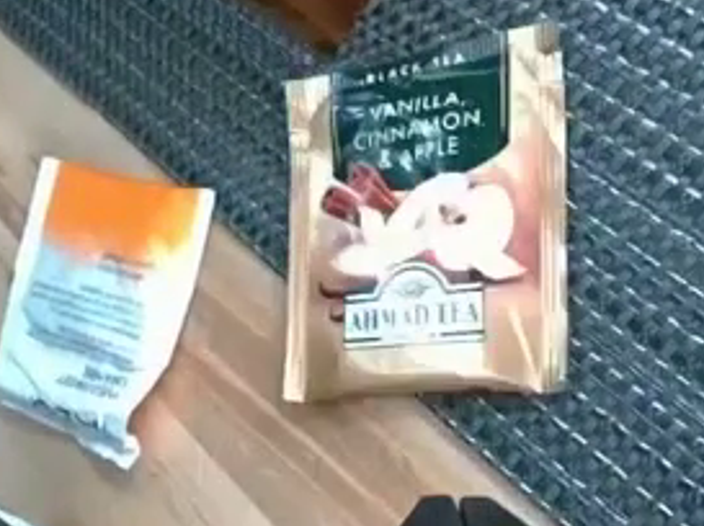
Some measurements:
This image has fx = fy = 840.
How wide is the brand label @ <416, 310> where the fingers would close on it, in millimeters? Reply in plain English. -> Just about 17 mm.
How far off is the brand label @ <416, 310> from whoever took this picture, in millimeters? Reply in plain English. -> 179 mm or so.
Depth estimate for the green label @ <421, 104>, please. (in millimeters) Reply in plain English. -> About 185 mm from the camera.
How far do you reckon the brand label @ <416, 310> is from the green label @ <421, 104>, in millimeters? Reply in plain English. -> Straight line: 46 mm.
